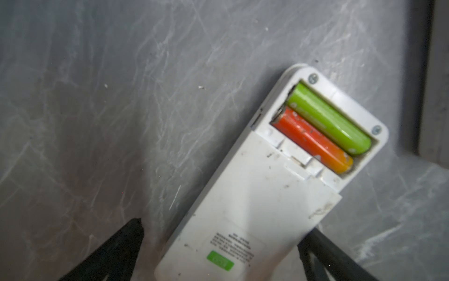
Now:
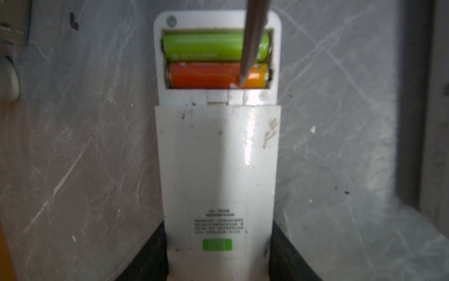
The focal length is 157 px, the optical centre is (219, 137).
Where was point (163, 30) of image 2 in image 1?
moved
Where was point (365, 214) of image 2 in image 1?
[378, 166]
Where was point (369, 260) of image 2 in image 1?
[379, 205]
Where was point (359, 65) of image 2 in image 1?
[378, 28]
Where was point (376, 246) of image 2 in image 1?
[385, 192]
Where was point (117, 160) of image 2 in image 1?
[83, 168]
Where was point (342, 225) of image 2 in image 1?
[359, 181]
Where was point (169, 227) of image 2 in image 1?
moved
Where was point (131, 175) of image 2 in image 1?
[110, 183]
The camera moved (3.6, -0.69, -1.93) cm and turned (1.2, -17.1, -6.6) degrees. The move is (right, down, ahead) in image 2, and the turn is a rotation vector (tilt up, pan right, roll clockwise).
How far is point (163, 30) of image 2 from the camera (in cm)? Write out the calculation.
Same point in image 1: it moved, so can't triangulate
Estimated depth ≈ 6.5 cm
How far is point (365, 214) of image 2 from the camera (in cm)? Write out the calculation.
Same point in image 1: (378, 166)
Lens distortion: small, but non-square pixels can throw off triangulation
Estimated depth ≈ 7.6 cm
